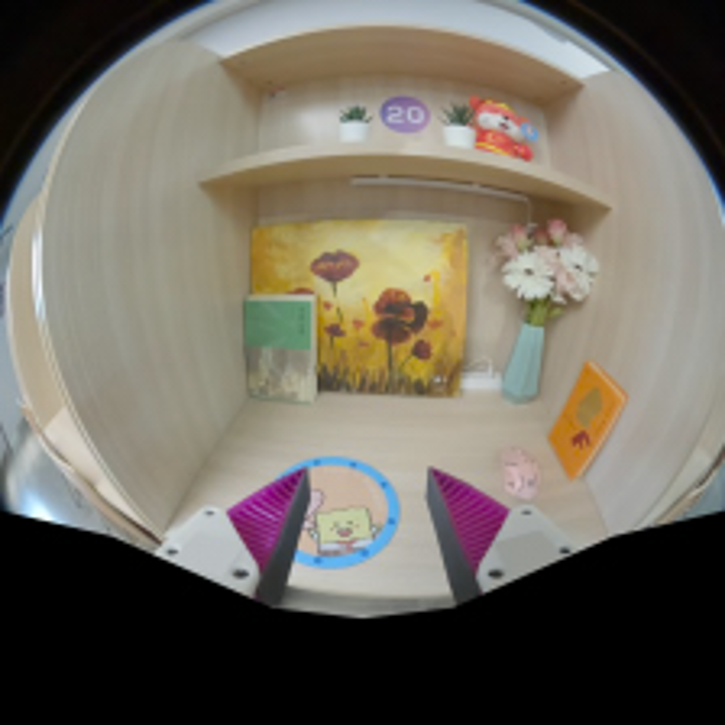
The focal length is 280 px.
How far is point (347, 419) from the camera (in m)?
0.593
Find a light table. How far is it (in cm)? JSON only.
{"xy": [390, 577], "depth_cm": 28.7}
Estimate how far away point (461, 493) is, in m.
0.119
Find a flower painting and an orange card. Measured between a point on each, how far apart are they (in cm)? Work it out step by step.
Flower painting: pixel (357, 309), depth ≈ 61.3 cm
Orange card: pixel (587, 415), depth ≈ 37.8 cm
Offset in the image plane ≈ 46.5 cm
Depth offset = 61.3 - 37.8 = 23.5 cm
Distance = sqrt(offset in the image plane^2 + depth offset^2) = sqrt(46.5^2 + 23.5^2) = 52.1 cm
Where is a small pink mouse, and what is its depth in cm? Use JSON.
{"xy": [519, 480], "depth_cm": 38.5}
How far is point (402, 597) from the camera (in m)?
0.259
